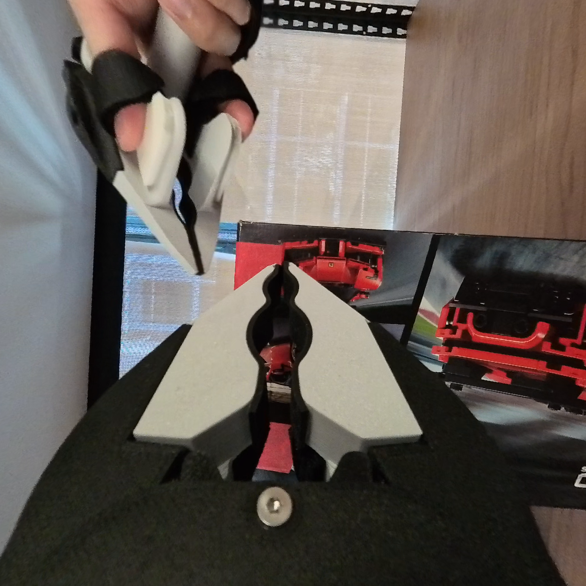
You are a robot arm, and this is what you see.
> Could you work out the distance between the point at column 207, row 3 and the point at column 45, row 388, in cm? Leave out the unit.
56.8
> Check: the point at column 287, row 252 nearer than 7 centimetres to camera?
no
> What's farther from the viewpoint: the point at column 248, row 187 or the point at column 207, row 3?
point at column 248, row 187
> Relative to the camera, is the point at column 45, row 388 farther off than the point at column 410, row 425?
yes
> Depth of the point at column 236, row 296 from the viewer, in cm? Leave out the unit.
10.9
> The point at column 574, row 148: more than 50 centimetres from the lens or not?
no
> I need the actual distance from the point at column 248, row 187 to the point at column 410, row 425, not the on-screen one. Measure in cm. Leave out the unit.
62.2
